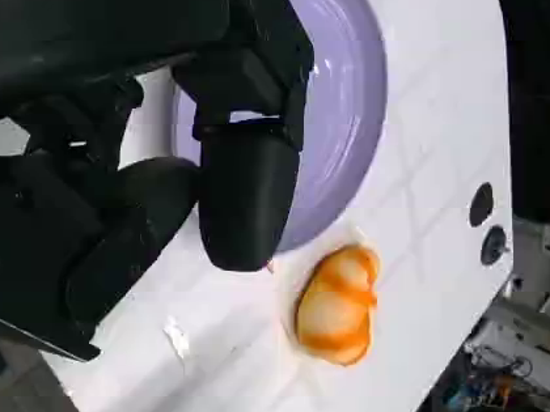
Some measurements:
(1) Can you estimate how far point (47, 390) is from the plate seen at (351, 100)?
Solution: 0.927 metres
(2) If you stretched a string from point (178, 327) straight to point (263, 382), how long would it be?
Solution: 0.121 metres
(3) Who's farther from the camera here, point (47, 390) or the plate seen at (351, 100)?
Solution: point (47, 390)
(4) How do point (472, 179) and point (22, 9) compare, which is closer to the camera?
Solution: point (22, 9)
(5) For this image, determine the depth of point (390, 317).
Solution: 0.564 metres
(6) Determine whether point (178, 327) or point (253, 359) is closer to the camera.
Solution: point (178, 327)
